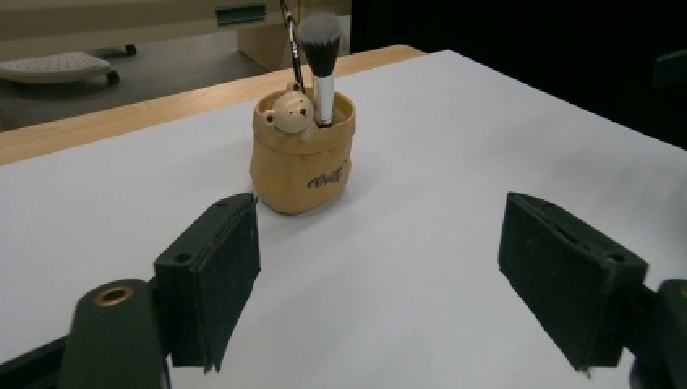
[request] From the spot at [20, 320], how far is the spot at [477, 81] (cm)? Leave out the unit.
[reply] 57.3
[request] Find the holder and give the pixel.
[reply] [300, 162]
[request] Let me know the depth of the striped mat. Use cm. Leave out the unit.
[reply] Not visible
